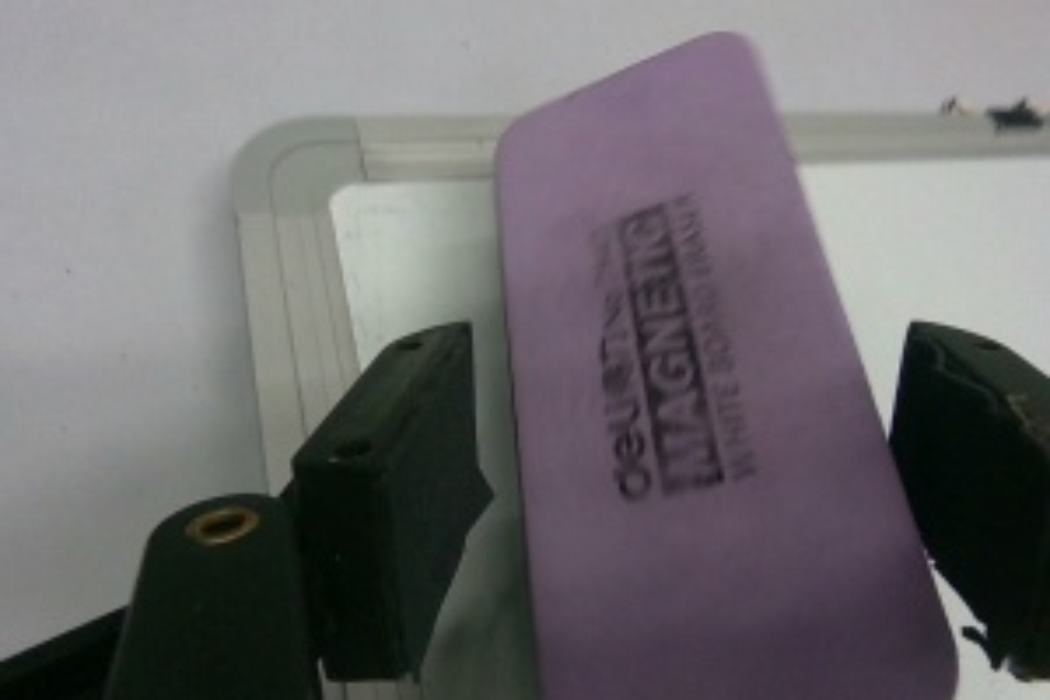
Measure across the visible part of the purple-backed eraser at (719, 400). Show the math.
Physical size ≈ 4.3 cm
Edge pixels: (519, 433), (861, 378)
Size in pixels = √((861 - 519)² + (433 - 378)²) = 346 px
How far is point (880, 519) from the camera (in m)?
0.084
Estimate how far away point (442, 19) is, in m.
0.203
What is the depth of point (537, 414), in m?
0.099
